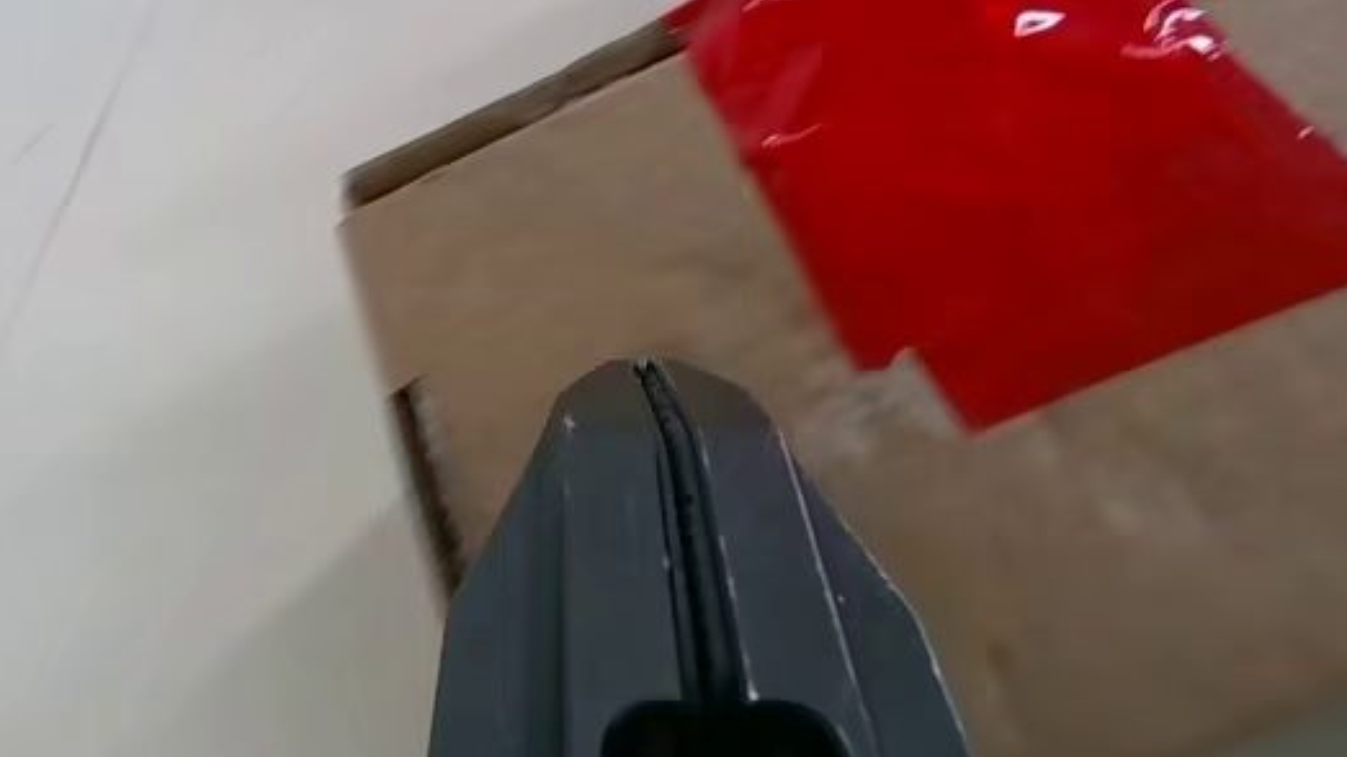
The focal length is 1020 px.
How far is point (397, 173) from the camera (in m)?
0.133
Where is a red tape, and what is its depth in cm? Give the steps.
Position in the image: (1034, 186)
Opposite edges: (798, 254), (1225, 41)
Size in the image = √((1225 − 798)² + (254 − 41)²) = 477 px
Actual size ≈ 4.7 cm
Distance from the camera = focal length × actual size ÷ size in the image = 1020 × 4.7 ÷ 477 = 10.1 cm
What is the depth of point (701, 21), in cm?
12.7
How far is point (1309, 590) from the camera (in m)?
0.077
